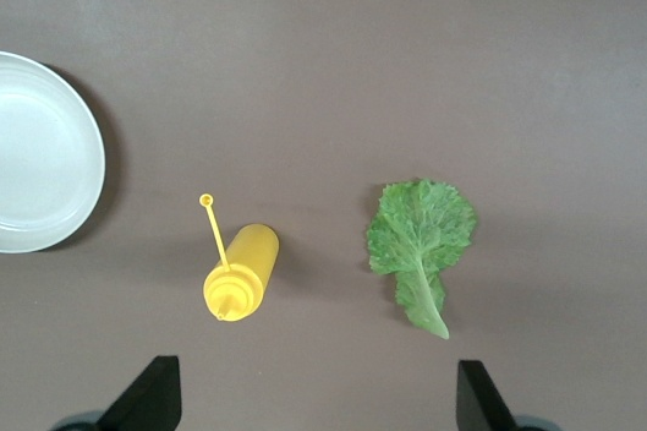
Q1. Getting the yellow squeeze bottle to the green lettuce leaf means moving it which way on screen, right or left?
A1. Right.

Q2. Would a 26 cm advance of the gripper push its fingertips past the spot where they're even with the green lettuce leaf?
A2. No.

